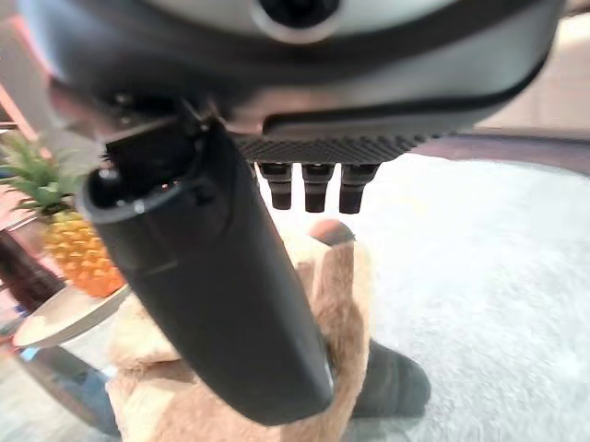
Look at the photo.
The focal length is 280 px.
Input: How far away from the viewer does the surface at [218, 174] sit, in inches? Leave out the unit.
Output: 2.2
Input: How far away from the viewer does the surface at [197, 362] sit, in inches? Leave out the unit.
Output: 3.0
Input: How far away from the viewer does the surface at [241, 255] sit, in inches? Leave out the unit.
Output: 2.5
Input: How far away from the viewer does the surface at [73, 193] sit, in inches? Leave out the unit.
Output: 13.1
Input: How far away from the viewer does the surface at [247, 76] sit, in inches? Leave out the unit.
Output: 1.8
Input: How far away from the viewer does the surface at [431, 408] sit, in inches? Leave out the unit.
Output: 16.0
